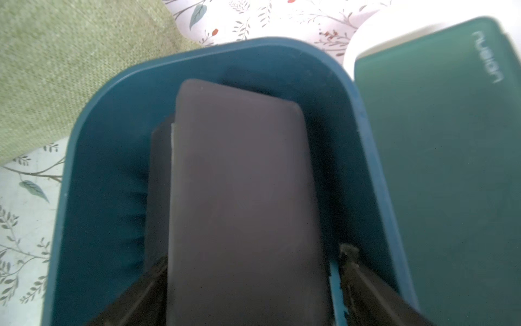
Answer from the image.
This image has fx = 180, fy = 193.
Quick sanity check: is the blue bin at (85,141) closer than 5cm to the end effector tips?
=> no
